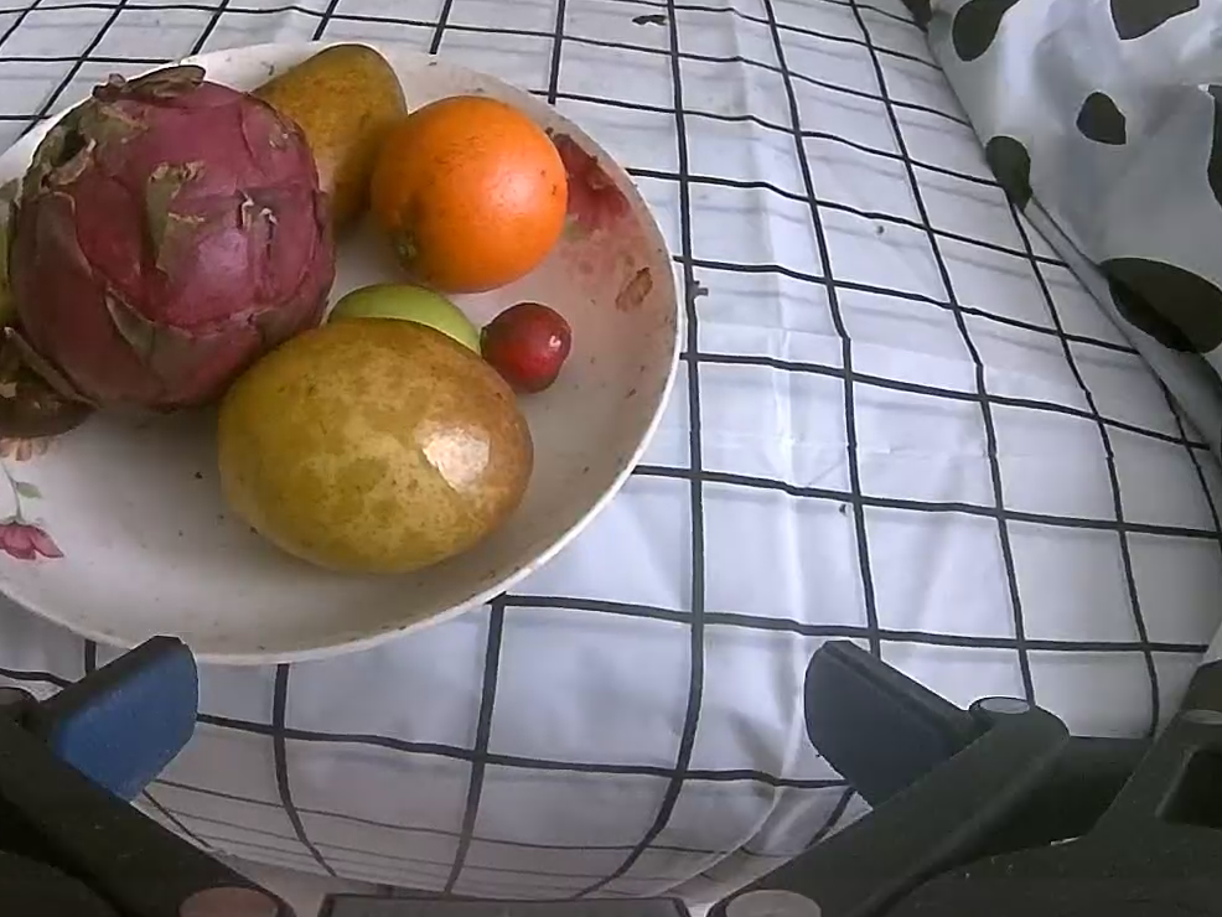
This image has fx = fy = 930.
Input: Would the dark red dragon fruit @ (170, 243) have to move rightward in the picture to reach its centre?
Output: yes
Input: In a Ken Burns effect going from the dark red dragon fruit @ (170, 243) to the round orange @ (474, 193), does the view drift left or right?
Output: right
